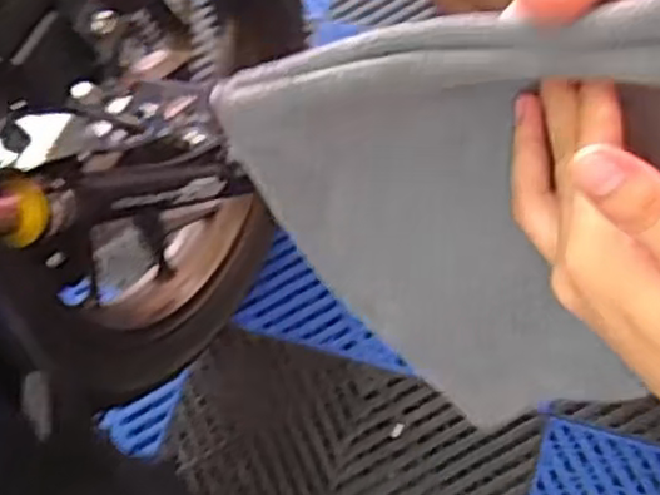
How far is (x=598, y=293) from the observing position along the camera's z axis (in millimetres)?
295

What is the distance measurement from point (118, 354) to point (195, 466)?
0.741 ft

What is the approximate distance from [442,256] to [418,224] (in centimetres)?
1.7

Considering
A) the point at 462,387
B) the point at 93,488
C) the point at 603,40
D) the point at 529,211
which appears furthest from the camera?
the point at 93,488

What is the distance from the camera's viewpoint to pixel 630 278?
0.28 m

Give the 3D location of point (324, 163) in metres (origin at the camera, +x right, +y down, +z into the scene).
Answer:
(-0.002, -0.035, 0.363)

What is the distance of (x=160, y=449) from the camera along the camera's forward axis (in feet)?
3.27

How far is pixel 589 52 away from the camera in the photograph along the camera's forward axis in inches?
12.12

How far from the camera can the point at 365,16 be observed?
1112 millimetres

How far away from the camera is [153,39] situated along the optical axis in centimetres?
89.4

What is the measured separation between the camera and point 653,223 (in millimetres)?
268

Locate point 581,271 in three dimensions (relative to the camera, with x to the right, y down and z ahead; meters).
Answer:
(0.087, 0.008, 0.297)

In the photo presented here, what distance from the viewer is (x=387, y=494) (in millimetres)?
916

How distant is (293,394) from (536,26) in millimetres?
708

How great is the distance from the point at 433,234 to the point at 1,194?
0.31 meters

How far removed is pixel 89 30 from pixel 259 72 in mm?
63

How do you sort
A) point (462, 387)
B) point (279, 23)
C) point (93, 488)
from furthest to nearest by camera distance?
point (279, 23)
point (93, 488)
point (462, 387)

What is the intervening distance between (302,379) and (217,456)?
0.402 ft

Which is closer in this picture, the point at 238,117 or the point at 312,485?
the point at 238,117

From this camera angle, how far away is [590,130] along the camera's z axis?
315 millimetres

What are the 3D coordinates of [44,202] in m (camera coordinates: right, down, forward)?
(-0.177, -0.029, 0.574)

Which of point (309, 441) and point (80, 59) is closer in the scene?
point (80, 59)

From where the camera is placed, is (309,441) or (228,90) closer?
(228,90)
